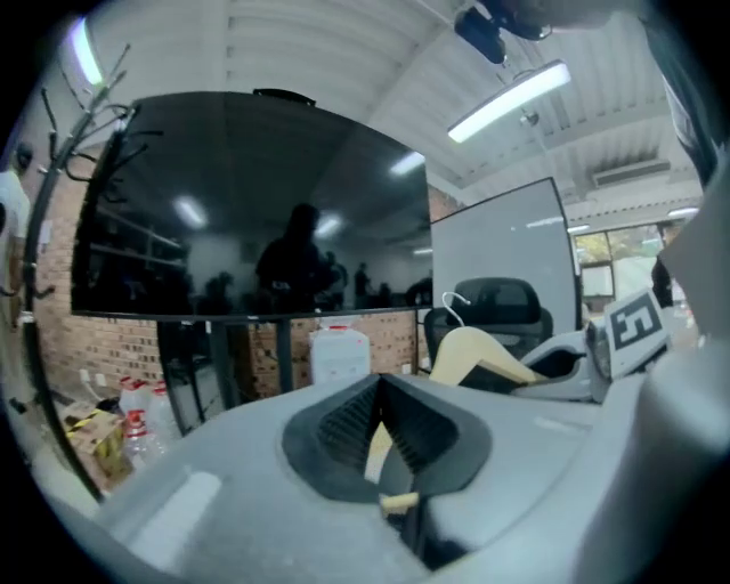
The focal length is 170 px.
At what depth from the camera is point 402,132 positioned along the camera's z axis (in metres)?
1.437

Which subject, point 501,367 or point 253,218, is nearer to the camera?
point 501,367

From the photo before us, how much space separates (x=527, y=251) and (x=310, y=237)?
1.046 meters

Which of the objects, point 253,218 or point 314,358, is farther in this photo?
point 314,358

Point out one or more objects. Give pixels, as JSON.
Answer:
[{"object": "coat rack", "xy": [34, 228]}]

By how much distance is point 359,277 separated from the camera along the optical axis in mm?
505

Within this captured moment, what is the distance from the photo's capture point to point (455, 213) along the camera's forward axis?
3.763 feet

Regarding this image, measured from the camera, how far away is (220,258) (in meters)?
0.325

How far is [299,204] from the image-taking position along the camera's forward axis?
0.411 m

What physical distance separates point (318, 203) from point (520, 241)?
3.371ft

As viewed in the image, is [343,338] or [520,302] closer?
[520,302]

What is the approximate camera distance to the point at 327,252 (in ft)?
1.499

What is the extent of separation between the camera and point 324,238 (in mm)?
451

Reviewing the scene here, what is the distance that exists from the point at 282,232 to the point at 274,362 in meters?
0.903

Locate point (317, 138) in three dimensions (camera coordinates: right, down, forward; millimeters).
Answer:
(-161, -468, 421)

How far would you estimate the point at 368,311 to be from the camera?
523 millimetres

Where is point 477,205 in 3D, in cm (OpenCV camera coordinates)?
(73.1, -56.5, 99.0)

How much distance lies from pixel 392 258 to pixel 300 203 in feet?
1.069
